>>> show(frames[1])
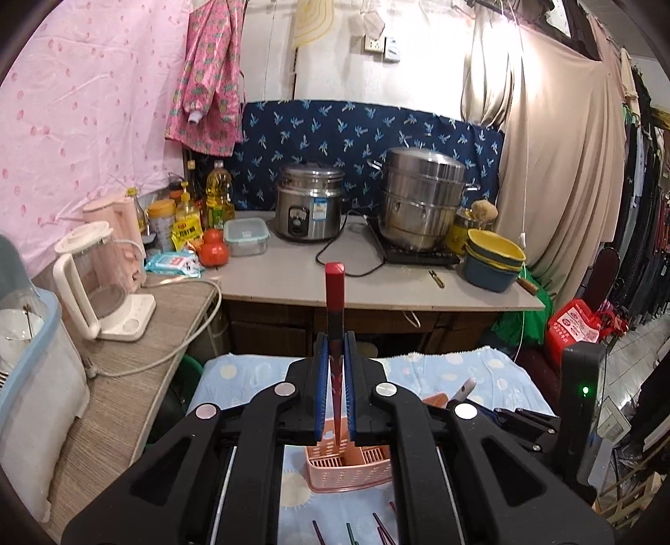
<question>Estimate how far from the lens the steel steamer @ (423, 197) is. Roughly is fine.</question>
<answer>0.73 m</answer>
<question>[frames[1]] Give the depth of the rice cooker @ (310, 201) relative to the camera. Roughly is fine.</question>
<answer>0.82 m</answer>
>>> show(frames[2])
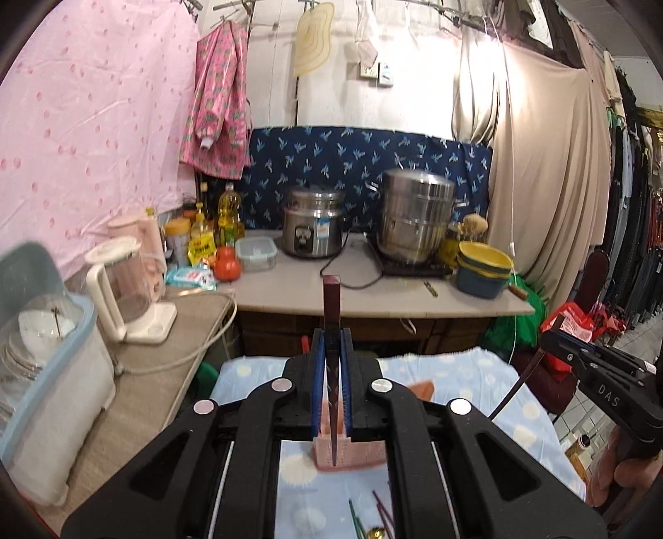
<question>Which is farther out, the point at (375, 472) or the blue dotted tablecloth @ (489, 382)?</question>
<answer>The blue dotted tablecloth @ (489, 382)</answer>
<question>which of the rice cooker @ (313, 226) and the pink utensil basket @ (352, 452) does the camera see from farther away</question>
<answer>The rice cooker</answer>
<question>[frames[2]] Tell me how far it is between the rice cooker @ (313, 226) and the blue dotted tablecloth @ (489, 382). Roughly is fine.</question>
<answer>0.75 m</answer>
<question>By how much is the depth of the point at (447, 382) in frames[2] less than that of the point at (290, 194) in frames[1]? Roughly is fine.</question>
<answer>0.33 m</answer>
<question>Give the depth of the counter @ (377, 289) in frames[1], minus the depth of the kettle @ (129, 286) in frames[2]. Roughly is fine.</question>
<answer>0.24 m</answer>
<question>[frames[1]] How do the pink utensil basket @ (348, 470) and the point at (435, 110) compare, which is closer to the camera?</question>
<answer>The pink utensil basket @ (348, 470)</answer>
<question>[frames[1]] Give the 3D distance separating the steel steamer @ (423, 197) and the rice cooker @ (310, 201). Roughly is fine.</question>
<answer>0.36 m</answer>
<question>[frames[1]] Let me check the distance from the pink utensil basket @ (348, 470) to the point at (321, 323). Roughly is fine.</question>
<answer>0.58 m</answer>
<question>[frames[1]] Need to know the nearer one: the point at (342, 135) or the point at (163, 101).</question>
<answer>The point at (163, 101)</answer>
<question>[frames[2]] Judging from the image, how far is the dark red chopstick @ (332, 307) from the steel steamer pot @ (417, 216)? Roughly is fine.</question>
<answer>0.79 m</answer>
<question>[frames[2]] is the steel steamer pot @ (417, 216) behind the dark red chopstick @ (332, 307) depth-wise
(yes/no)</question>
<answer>Yes</answer>
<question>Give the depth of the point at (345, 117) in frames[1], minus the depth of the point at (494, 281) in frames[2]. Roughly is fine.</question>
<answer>0.17 m</answer>
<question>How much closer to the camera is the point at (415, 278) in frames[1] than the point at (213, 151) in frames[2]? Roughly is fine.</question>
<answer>0.18 m</answer>
